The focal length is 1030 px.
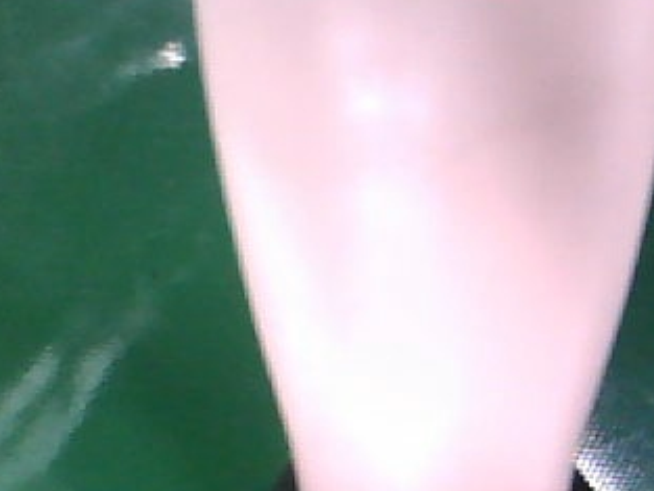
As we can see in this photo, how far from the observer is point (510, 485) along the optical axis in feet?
0.296

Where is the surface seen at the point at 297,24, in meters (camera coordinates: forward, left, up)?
(0.084, 0.002, 0.018)

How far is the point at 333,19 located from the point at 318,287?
22mm

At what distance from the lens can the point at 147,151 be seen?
0.507 feet

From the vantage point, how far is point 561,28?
0.272 feet

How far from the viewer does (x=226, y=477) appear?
17.7cm

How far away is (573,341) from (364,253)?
2.0cm

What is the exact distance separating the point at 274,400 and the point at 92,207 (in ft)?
0.137

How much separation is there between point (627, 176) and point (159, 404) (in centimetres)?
10.2

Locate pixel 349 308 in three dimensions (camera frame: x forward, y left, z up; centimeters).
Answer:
(8.7, -0.2, -0.5)

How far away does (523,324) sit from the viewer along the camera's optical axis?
0.087 m

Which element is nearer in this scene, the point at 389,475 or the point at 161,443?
the point at 389,475

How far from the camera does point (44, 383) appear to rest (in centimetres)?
17.2

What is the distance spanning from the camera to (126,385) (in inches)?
6.73

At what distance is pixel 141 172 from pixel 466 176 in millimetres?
83

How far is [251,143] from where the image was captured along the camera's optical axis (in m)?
0.089

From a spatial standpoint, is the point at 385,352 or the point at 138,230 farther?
the point at 138,230

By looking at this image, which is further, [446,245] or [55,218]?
[55,218]

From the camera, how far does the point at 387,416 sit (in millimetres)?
89

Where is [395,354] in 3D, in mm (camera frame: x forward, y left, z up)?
(87, -6, -9)

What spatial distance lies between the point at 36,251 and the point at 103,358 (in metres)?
0.020
